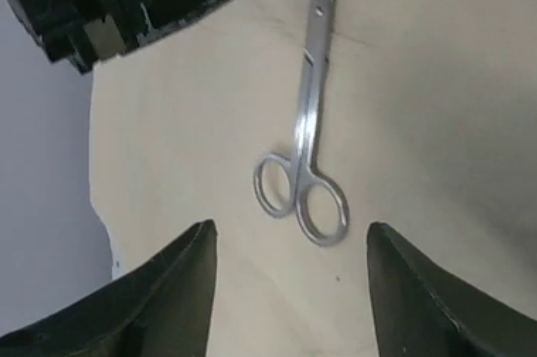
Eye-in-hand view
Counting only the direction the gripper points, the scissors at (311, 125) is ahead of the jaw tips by 6.8 cm.
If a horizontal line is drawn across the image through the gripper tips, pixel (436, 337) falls below it.
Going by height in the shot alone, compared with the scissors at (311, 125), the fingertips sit lower.
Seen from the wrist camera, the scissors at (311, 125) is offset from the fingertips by 0.7 cm to the right.
